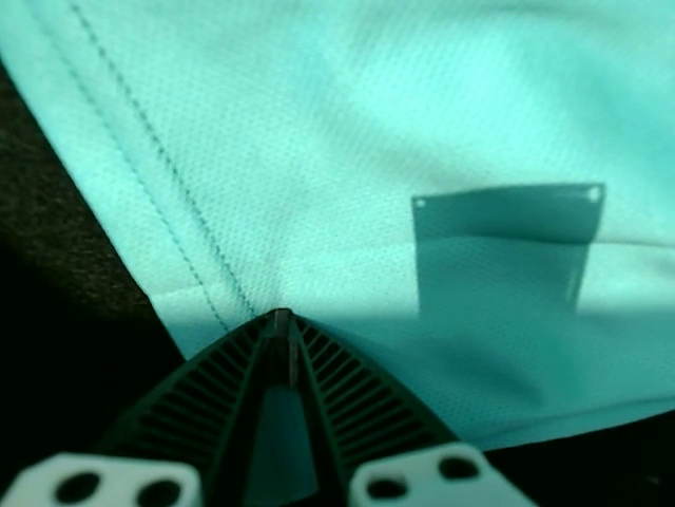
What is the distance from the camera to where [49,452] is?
15.1cm

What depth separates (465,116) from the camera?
111mm

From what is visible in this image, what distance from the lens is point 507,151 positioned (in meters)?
0.114

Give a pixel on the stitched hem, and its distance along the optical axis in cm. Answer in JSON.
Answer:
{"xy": [159, 168], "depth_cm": 10.8}

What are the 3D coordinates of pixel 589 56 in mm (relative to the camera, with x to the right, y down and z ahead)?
(60, -43, 110)

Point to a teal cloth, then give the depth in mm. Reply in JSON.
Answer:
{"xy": [502, 248], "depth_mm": 125}

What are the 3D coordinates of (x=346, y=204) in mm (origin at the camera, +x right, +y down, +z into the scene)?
(5, -10, 117)

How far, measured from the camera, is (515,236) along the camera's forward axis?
124mm

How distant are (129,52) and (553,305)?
0.397 ft

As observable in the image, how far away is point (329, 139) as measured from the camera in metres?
0.111

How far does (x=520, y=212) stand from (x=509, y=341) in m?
0.036

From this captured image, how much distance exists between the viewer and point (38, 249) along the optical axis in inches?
4.64

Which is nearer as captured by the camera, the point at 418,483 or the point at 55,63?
the point at 418,483

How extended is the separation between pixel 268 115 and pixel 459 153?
4.5 cm

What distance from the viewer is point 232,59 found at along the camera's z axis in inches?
4.04

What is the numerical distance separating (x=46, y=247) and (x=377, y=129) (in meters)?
0.085

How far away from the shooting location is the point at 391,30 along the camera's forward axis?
10.3 centimetres

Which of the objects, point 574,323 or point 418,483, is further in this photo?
point 574,323

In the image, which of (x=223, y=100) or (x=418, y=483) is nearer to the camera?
(x=418, y=483)
